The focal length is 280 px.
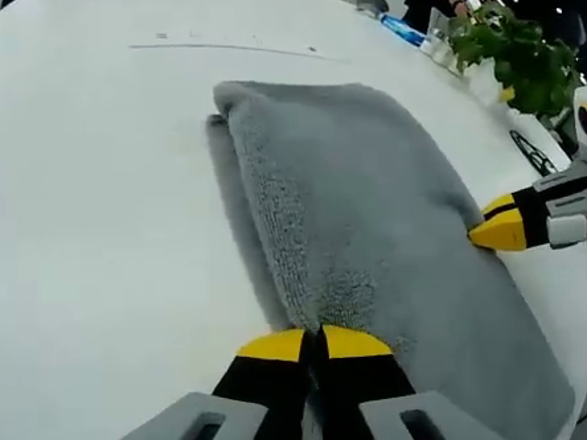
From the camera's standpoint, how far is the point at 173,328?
110mm

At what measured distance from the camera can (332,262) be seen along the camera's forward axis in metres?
0.132

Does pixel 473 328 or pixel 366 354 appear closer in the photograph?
pixel 366 354

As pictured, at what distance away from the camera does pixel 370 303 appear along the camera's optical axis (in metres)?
0.126

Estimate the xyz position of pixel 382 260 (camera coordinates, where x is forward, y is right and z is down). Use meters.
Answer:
(0.142, 0.047, 0.022)

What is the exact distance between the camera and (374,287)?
0.430 feet

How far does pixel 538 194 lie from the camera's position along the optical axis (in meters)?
0.163

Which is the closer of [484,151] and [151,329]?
[151,329]

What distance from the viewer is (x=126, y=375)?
9.0 cm

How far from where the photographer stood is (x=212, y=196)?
156mm

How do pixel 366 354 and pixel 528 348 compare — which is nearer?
pixel 366 354

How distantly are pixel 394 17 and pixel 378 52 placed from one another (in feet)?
1.534

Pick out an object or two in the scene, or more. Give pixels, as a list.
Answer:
- white table (57, 172)

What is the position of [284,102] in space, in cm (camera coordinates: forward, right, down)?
(18.9, -0.8, -8.4)

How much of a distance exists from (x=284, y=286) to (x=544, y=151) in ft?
3.152

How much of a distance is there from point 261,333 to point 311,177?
0.288 ft

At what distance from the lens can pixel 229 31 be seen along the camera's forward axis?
0.302 metres

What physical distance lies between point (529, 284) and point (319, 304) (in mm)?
240
